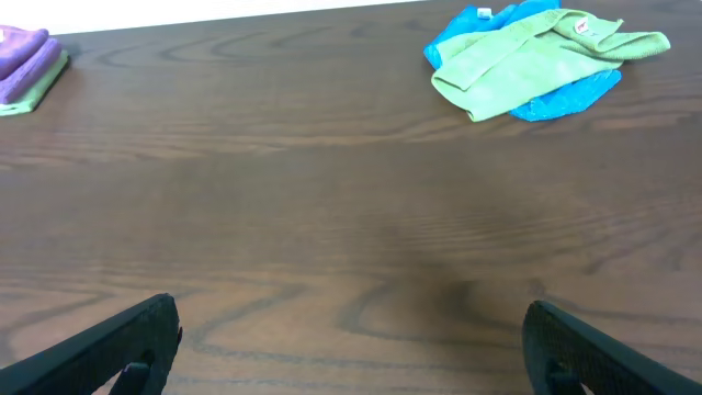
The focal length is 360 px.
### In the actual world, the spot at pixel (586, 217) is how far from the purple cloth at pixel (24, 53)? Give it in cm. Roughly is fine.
Around 80 cm, point to point.

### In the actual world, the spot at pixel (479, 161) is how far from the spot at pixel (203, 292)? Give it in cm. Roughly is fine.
Around 32 cm, point to point.

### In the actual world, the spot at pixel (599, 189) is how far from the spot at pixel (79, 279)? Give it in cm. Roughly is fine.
Around 55 cm, point to point.

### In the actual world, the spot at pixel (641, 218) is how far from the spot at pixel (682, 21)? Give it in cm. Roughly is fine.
Around 40 cm, point to point.

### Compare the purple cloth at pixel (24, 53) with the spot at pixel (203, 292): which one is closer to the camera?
The spot at pixel (203, 292) is nearer.

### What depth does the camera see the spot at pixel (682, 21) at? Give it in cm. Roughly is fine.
It's 53 cm away.

